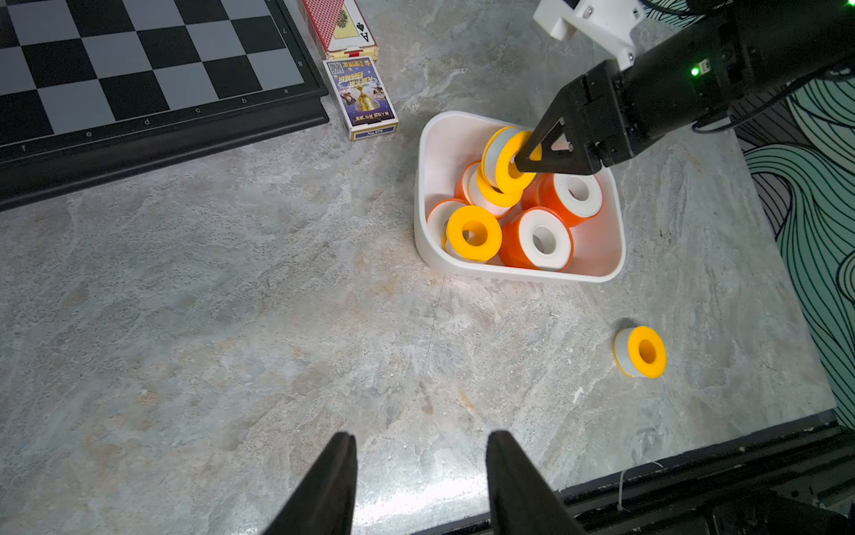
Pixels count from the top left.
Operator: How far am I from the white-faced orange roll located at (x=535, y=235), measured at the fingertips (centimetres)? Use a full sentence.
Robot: The Euclidean distance from the gripper fingertips to the white-faced orange roll located at (x=535, y=235) is 29.5 cm.
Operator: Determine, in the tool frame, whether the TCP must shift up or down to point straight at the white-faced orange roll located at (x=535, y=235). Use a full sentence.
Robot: In the tool frame, pointing straight at the white-faced orange roll located at (x=535, y=235) requires the gripper to move down.
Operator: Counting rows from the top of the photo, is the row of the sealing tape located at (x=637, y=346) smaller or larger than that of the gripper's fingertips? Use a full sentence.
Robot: The row number is smaller for the sealing tape located at (x=637, y=346).
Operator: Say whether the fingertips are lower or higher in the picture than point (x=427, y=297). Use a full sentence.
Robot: In the picture, the fingertips appear lower than point (x=427, y=297).
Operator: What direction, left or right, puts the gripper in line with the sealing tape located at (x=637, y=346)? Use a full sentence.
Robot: With the gripper as reference, the sealing tape located at (x=637, y=346) sits to the right.
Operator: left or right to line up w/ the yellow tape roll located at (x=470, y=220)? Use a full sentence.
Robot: From the hand's current position, the yellow tape roll located at (x=470, y=220) is to the right.
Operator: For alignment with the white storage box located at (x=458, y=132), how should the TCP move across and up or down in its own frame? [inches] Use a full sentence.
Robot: Aligning the claw with the white storage box located at (x=458, y=132) in the gripper's own frame takes 1.7 in right and 2.6 in up.
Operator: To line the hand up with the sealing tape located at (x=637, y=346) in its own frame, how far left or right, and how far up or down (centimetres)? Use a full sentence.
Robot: In gripper coordinates, pointing the fingers straight at the sealing tape located at (x=637, y=346) calls for a shift of 26.3 cm right and 15.2 cm down.
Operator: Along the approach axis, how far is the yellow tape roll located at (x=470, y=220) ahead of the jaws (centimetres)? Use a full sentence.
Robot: Ignoring sideways offset, the yellow tape roll located at (x=470, y=220) is ahead of the fingertips along the tool axis by 24.7 cm.
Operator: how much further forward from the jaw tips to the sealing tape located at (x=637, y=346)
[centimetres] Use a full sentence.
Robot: In the pointing direction, the distance still to close between the jaws and the sealing tape located at (x=637, y=346) is 22.5 cm.
